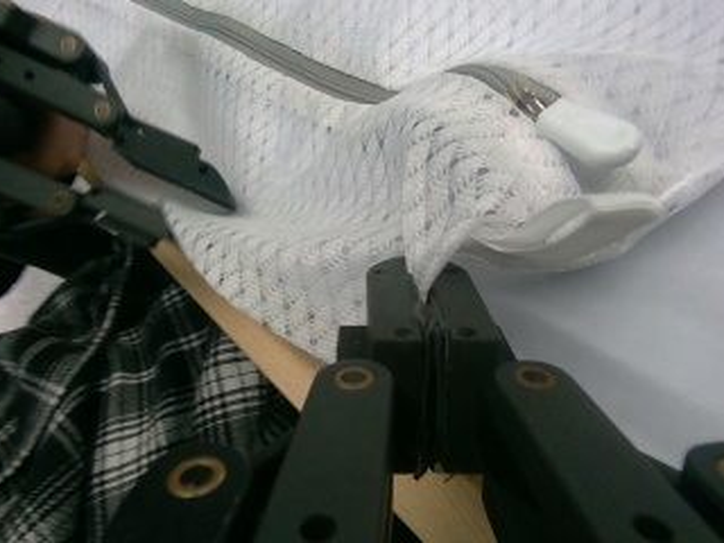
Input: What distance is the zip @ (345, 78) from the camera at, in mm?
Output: 176 mm
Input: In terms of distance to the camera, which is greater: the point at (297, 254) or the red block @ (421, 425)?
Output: There isn't a red block in this view.
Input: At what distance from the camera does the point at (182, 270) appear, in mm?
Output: 220 mm
